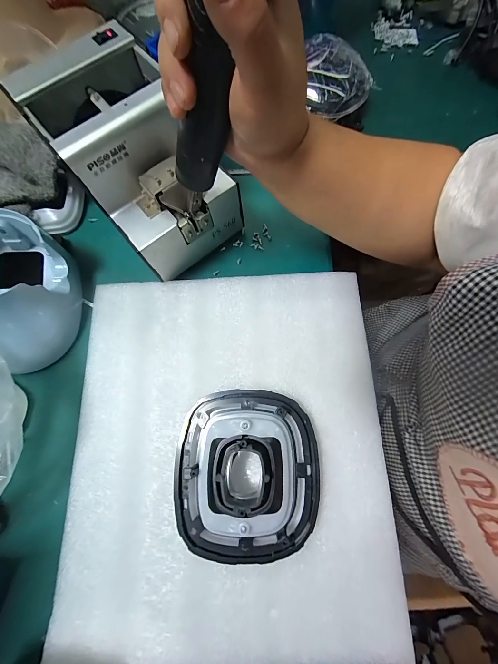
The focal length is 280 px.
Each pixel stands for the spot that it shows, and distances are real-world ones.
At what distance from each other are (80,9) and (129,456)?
675mm

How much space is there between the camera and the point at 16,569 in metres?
0.288

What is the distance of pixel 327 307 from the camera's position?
311 mm

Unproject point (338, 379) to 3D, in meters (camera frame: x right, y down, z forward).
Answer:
(0.096, 0.049, 0.291)

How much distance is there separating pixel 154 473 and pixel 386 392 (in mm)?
274

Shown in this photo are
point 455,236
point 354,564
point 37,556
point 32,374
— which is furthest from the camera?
point 32,374

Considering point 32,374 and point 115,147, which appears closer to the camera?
point 115,147

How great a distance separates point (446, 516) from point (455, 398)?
117 millimetres

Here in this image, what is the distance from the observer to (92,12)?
1.471 ft

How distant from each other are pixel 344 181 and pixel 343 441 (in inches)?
9.31

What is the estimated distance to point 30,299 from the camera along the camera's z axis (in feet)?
0.967

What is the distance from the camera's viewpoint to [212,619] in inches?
9.85

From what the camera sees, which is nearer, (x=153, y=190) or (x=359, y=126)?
(x=153, y=190)

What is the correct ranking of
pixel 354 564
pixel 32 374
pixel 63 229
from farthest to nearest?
1. pixel 63 229
2. pixel 32 374
3. pixel 354 564

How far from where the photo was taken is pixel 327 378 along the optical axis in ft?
0.960

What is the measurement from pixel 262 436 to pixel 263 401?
0.036 metres

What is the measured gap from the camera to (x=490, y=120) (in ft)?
1.282

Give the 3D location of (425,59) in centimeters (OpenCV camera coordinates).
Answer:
(28.6, -44.0, 42.1)

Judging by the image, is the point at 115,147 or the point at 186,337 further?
the point at 186,337

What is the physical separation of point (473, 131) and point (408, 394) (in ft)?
1.400

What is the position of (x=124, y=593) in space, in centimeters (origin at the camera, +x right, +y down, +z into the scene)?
(-10.8, 23.1, 26.4)

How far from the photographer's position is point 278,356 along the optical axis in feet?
0.999

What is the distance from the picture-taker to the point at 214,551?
253mm
